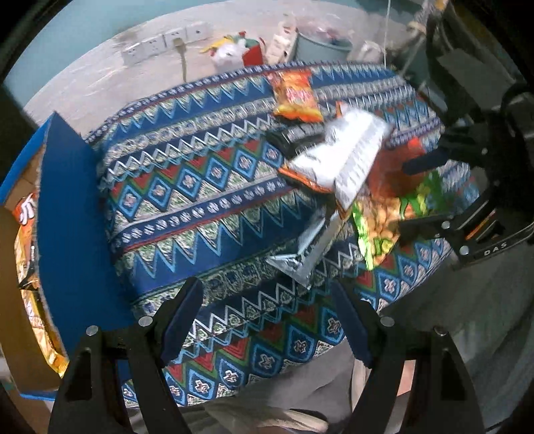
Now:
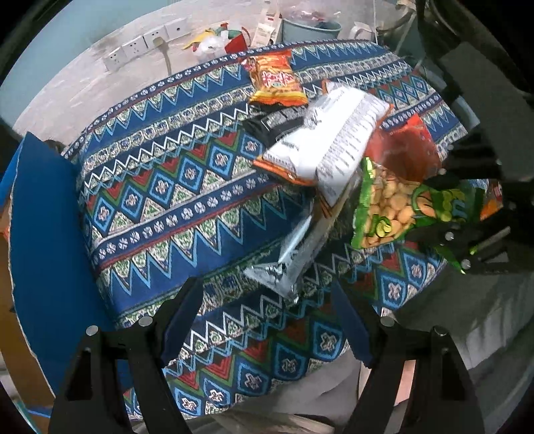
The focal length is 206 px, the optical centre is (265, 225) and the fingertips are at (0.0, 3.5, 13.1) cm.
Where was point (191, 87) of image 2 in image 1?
[218, 93]
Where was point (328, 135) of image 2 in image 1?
[344, 151]
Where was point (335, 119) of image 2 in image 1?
[350, 138]
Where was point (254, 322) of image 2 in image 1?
[270, 306]
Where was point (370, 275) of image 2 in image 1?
[369, 272]
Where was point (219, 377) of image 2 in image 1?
[235, 357]
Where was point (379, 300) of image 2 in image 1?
[377, 293]
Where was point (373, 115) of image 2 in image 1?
[380, 136]
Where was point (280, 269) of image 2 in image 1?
[298, 260]
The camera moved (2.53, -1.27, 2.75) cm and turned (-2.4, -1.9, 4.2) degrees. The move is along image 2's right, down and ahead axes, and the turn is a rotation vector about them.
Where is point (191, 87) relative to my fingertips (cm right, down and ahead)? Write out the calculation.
Match in image 1: (218, 93)
Lens distortion: too large to triangulate
Depth ≈ 22.5 cm
Right of the camera ≈ -10.3 cm
Down from the camera ≈ -19.2 cm
From the fingertips = (right, down, depth) - fingertips = (-10.3, -19.2, 22.5) - (0.0, 3.5, 13.1) = (-10.3, -22.7, 9.4) cm
Would the fingertips close on that exact spot? no
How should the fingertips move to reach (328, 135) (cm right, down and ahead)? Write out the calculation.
Match in image 1: (344, 151)
Lens distortion: too large to triangulate
Depth ≈ 14.4 cm
Right of the camera ≈ 4.9 cm
Down from the camera ≈ -7.0 cm
From the fingertips = (right, down, depth) - fingertips = (4.9, -7.0, 14.4) - (0.0, 3.5, 13.1) = (4.9, -10.5, 1.3) cm
Would the fingertips close on that exact spot? no
